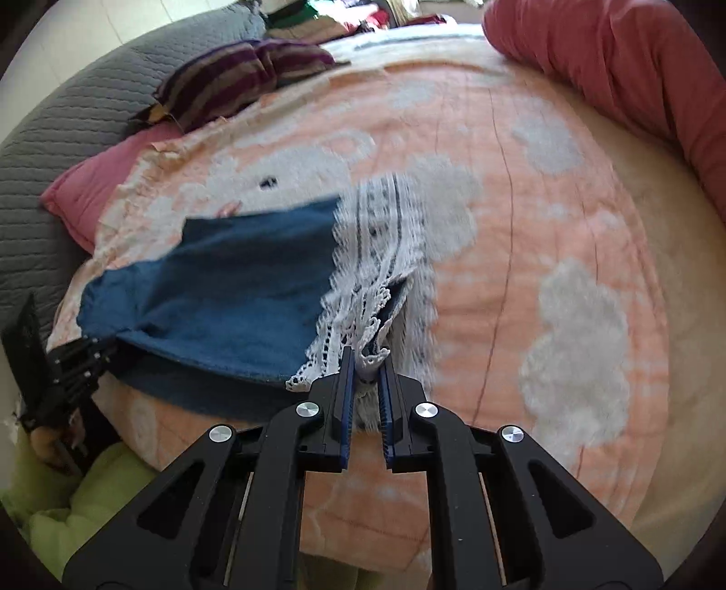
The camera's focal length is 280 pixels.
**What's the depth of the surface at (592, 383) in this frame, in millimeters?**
Estimated at 121 millimeters.

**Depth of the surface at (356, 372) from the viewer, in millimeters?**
Around 115 millimeters.

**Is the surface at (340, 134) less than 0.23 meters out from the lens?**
Nope.

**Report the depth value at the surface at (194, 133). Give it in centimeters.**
It's roughly 57.4 centimeters from the lens.

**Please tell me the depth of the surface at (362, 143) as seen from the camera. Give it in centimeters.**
It's about 35.3 centimeters away.

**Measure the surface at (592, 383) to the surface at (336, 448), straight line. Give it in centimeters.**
Straight line: 16.0 centimeters.

